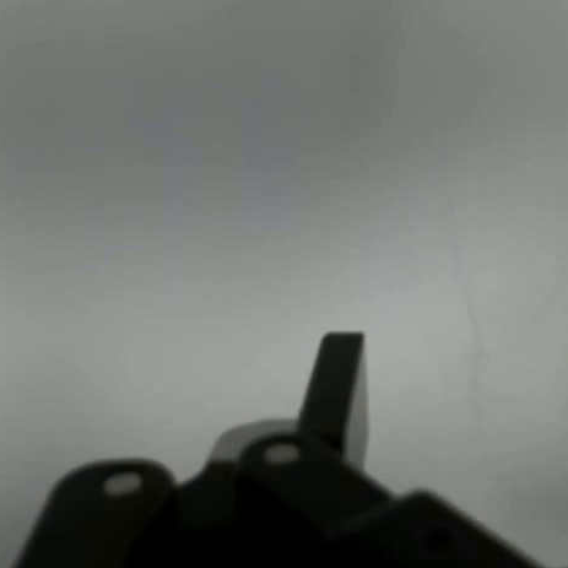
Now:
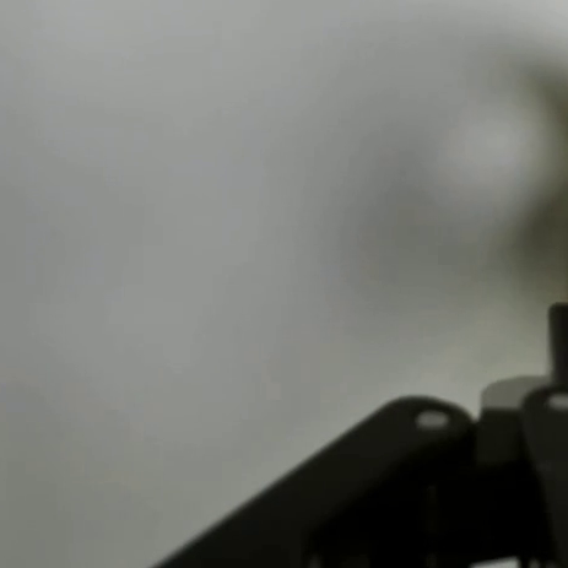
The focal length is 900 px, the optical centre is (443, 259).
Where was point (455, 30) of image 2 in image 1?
out of view
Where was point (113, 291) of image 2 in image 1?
out of view
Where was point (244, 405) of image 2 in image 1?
out of view
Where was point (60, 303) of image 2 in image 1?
out of view
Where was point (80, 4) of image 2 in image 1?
out of view
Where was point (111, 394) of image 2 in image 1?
out of view
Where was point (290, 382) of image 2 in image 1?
out of view
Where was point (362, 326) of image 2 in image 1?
out of view
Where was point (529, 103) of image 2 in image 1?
out of view
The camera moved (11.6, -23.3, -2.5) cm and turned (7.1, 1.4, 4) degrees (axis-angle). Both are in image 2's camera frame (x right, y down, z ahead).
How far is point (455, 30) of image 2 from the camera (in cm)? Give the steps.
Match in image 1: out of view, so can't triangulate
Depth ≈ 18.1 cm
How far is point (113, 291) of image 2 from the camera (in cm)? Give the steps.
Match in image 1: out of view, so can't triangulate
Depth ≈ 19.3 cm
